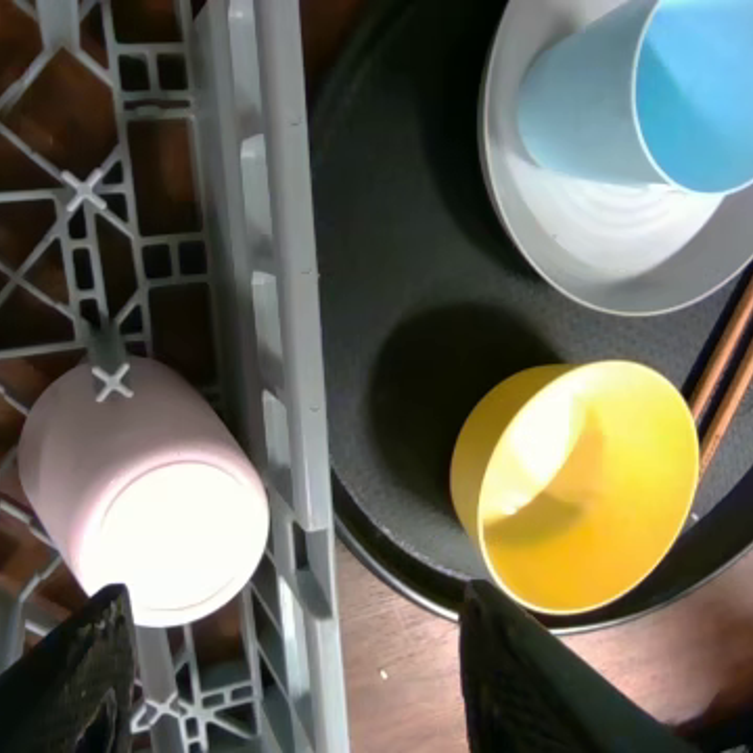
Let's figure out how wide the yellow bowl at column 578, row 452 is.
~0.119 metres
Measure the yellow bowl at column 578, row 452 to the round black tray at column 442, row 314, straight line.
~0.111 metres
